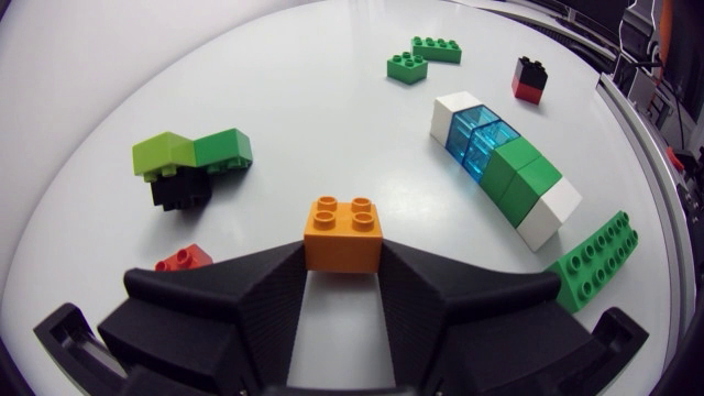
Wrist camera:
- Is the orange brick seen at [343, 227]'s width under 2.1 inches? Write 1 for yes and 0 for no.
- 1
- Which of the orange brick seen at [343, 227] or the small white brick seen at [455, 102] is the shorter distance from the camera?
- the orange brick
